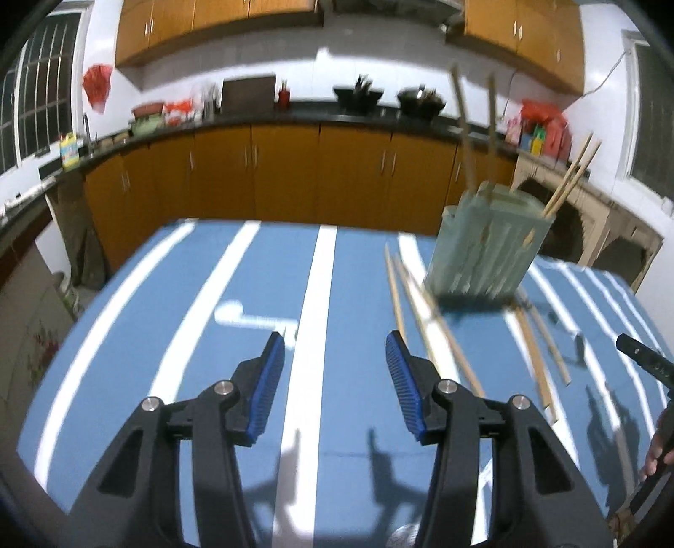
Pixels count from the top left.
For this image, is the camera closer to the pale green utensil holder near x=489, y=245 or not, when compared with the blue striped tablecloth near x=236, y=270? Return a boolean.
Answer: True
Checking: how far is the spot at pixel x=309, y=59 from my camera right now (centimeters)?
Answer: Roughly 135.4 centimeters
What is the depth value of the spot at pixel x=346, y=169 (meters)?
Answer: Roughly 1.335 meters
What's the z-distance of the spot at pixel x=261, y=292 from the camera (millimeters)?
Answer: Roughly 303 millimeters
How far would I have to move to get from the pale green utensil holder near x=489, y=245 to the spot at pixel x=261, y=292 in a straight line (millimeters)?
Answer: Roughly 267 millimeters
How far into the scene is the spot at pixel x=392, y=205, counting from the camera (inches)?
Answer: Roughly 57.1 inches
